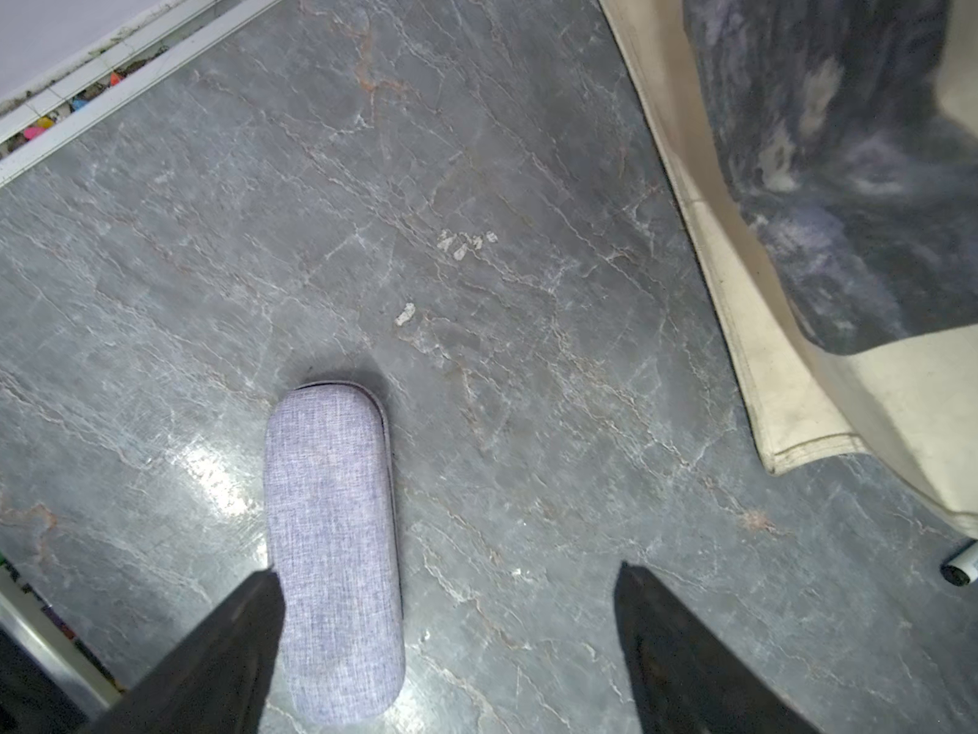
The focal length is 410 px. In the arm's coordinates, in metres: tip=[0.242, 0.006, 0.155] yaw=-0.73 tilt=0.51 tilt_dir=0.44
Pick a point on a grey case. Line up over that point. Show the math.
Grey case: pixel (333, 546)
Spot straight below the gripper: (386, 471)
Error right in the image ≈ -0.026 m
Error up in the image ≈ -0.034 m
Image right, in the arm's axes = (cos(yaw), sin(yaw)) = (cos(-0.73), sin(-0.73)) = (0.745, -0.667)
Image up, in the arm's axes = (-sin(yaw), cos(yaw)) = (0.667, 0.745)
Move = error right × image right + error up × image up = -0.026 × (0.745, -0.667) + (-0.034) × (0.667, 0.745) = (-0.042, -0.008) m
Target = tip + move = (0.242, 0.006) + (-0.042, -0.008) = (0.200, -0.002) m
Length of the move = √((-0.042)² + (-0.008)²) = 0.043 m
Lined up already (within 0.02 m)? 0.043 ≥ 0.02, so no
